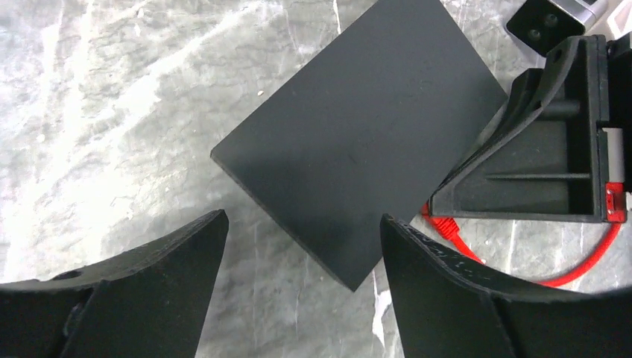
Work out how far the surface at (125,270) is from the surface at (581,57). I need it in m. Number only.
0.230
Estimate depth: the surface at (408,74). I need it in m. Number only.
0.179
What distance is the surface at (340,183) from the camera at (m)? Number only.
0.163
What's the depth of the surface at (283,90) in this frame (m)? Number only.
0.155
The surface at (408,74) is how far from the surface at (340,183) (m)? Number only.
0.074
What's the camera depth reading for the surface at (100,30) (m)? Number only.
0.153
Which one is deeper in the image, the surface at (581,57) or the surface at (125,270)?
surface at (581,57)
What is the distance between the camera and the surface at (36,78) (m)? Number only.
0.143
